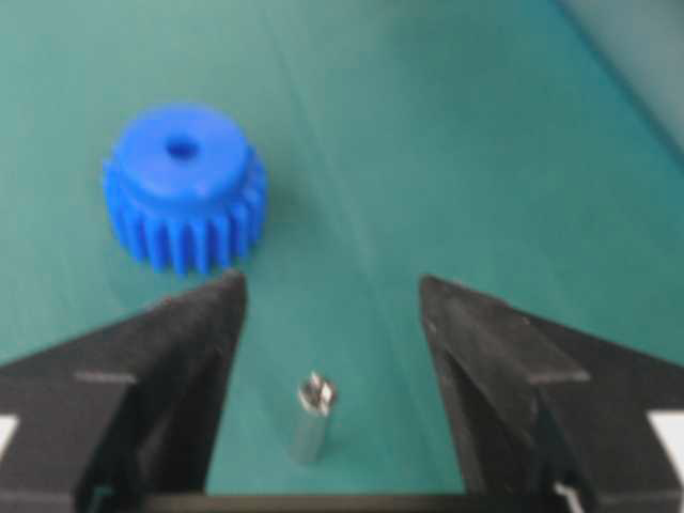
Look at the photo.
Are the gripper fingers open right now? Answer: Yes, they're apart.
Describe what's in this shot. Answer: A blue plastic gear and a small silver-grey metal pin sit on a green surface, with two dark gripper fingers reaching in from the bottom corners.
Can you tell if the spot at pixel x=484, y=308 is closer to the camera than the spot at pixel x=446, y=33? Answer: Yes
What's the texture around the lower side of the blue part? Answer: It has vertical ridges like gear teeth all the way around the visible side.
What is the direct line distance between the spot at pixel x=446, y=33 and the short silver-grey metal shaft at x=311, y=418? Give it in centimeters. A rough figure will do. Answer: 28
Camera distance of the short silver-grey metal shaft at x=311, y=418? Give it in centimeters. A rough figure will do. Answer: 23
